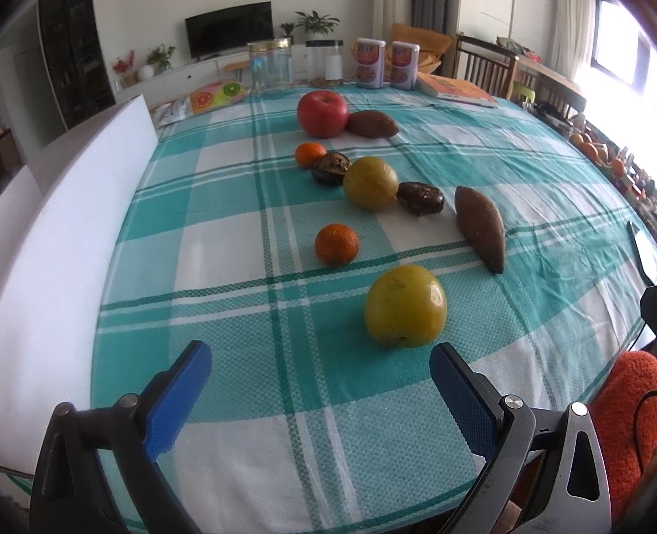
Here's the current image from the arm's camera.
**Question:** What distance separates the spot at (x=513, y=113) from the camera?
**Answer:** It's 0.511m away.

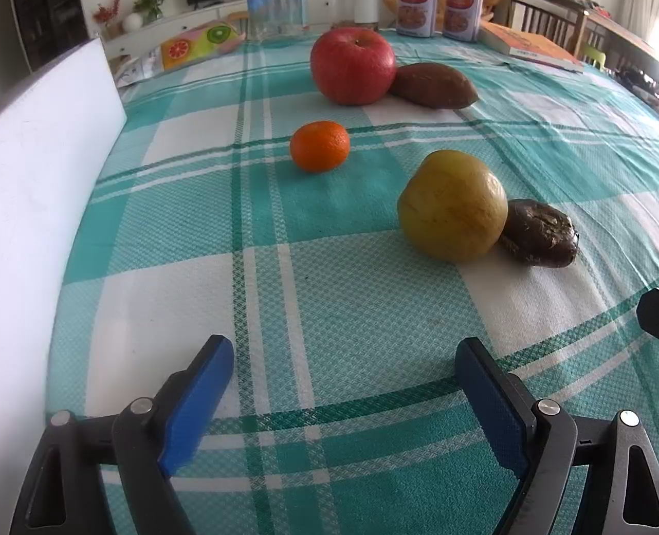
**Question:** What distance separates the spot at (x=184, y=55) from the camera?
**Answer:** It's 0.325m away.

